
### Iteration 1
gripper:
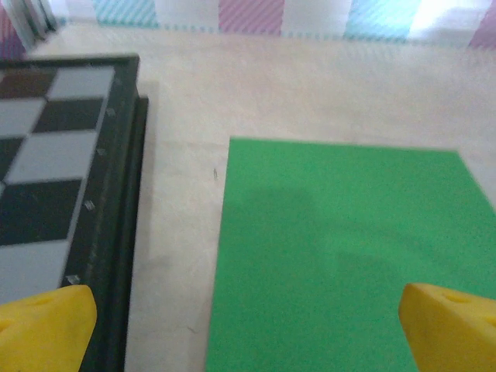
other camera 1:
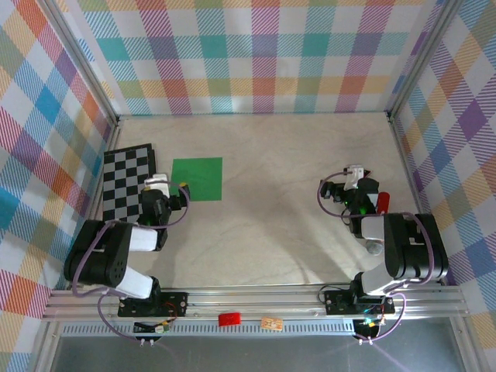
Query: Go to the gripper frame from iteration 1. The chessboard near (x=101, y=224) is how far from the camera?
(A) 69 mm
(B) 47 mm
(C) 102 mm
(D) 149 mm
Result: D
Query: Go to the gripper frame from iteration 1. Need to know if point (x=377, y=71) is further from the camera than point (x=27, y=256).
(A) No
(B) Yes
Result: B

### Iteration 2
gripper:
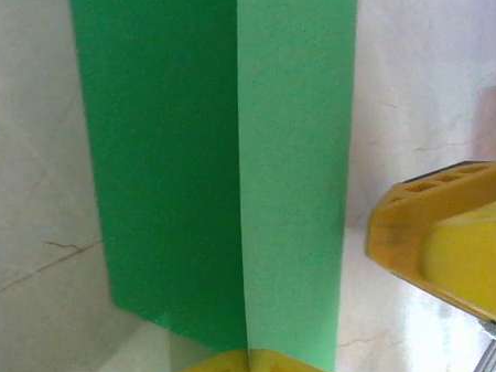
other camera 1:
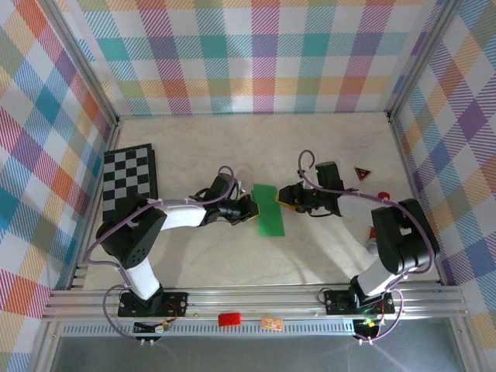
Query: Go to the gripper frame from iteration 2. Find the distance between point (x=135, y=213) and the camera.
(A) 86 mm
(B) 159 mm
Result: A
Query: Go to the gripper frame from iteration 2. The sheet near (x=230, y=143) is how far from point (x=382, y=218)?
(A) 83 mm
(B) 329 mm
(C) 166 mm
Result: A

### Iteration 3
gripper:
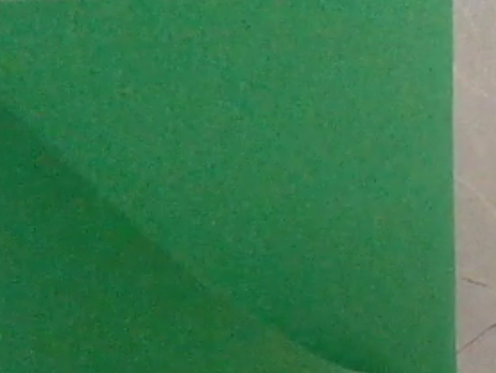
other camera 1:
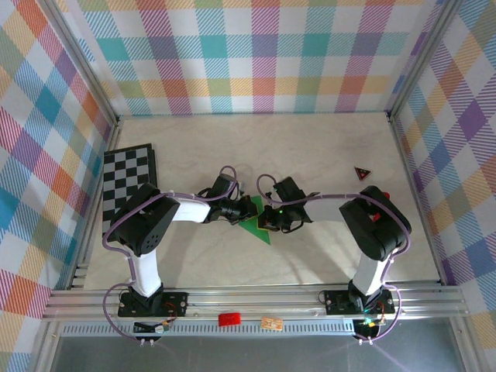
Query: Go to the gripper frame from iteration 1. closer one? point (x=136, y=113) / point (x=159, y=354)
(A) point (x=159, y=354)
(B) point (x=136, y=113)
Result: A
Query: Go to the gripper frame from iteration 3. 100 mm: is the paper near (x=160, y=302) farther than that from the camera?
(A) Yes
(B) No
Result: B
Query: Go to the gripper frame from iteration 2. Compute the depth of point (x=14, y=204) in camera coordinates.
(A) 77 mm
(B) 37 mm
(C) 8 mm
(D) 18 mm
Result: A
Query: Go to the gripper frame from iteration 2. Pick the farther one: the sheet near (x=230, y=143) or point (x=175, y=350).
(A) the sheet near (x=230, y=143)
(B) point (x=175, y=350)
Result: B
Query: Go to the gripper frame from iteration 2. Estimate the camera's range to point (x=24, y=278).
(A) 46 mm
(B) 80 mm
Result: B
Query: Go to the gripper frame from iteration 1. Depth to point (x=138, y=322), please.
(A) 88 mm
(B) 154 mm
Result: B
